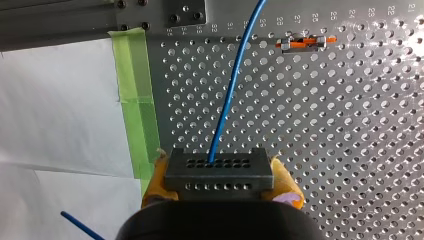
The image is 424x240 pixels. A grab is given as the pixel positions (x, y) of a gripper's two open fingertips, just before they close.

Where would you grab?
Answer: [[297, 61], [299, 23]]

